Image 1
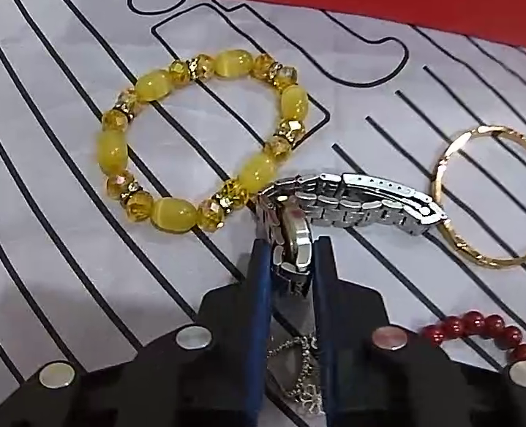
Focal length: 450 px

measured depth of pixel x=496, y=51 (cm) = 17.9
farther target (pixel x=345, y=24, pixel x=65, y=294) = pixel x=345, y=24
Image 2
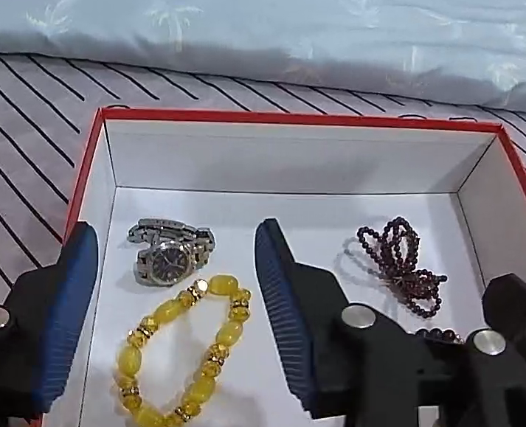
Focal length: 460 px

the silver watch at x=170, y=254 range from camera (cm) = 22.2
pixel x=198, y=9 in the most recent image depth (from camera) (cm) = 30.0
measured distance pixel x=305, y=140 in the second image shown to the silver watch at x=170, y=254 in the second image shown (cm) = 8.9
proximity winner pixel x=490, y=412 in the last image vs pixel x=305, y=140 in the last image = pixel x=490, y=412 in the last image
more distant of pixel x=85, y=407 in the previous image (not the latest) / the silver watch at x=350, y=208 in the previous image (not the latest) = silver watch at x=350, y=208 in the previous image (not the latest)
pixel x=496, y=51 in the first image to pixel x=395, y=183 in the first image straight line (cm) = 9.9
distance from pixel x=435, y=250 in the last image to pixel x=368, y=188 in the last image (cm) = 5.7
